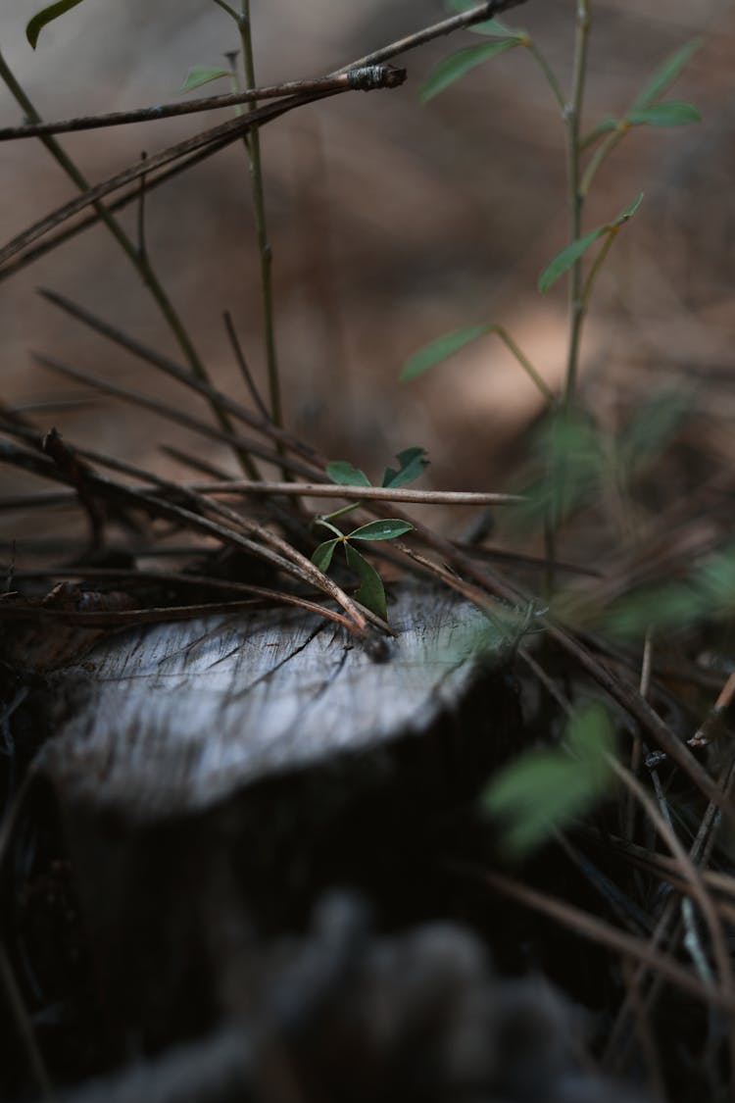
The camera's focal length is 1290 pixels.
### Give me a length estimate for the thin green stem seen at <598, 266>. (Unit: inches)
Roughly 1.0 inches

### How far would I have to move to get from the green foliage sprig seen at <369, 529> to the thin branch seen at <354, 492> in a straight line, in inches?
Roughly 0.9 inches

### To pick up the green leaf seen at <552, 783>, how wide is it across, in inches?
Roughly 0.6 inches

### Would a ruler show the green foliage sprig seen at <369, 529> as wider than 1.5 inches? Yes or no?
No

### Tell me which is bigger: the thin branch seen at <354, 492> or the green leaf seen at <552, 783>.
The thin branch

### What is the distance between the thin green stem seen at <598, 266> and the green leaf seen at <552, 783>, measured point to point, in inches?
Roughly 5.7 inches

